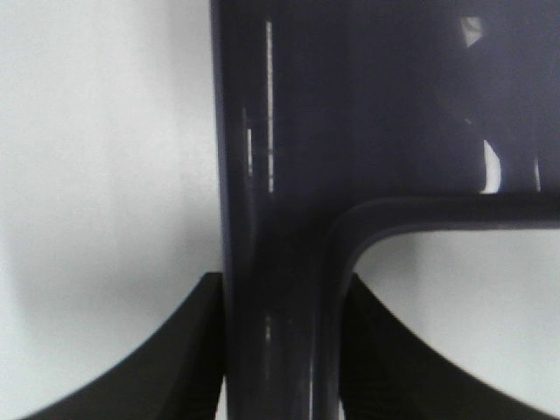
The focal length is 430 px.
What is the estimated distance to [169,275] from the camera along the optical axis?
0.127 metres

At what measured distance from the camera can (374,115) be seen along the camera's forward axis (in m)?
0.110

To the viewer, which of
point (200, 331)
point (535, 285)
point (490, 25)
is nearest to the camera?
point (200, 331)

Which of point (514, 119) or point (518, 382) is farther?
point (518, 382)

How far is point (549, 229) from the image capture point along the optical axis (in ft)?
0.414

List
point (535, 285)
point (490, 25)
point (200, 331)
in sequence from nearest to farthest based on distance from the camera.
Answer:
point (200, 331), point (490, 25), point (535, 285)

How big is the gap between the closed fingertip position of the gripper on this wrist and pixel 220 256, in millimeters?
21

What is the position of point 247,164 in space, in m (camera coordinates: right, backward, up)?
(-0.008, -0.110, 0.007)

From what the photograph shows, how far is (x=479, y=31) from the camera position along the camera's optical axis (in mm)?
109

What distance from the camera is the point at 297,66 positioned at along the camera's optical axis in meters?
0.106

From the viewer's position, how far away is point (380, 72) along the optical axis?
0.354ft

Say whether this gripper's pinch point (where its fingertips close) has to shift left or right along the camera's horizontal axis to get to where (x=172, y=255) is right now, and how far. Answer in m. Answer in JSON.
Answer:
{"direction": "left", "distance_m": 0.031}

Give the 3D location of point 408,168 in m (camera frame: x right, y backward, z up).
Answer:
(0.034, -0.114, 0.006)

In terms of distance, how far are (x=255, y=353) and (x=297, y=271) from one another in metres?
0.026

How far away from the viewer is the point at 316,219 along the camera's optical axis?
0.115 metres

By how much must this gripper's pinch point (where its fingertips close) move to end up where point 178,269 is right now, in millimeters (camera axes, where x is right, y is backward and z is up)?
(-29, -6, 9)

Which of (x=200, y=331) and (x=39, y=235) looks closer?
(x=200, y=331)

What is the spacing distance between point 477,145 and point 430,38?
0.100 ft

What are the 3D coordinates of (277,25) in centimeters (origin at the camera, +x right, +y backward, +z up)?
(0.0, -10.4, 4.0)

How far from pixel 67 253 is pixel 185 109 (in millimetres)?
54

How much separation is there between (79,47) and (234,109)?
4.5cm

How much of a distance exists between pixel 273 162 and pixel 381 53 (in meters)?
0.038

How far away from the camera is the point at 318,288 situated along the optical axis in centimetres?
11.9

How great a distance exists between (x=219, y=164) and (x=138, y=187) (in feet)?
0.084

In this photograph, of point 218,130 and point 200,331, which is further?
point 218,130

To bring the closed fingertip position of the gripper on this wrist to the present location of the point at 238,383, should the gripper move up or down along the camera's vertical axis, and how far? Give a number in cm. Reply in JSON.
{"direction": "down", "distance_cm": 2.3}

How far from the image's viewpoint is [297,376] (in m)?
0.123
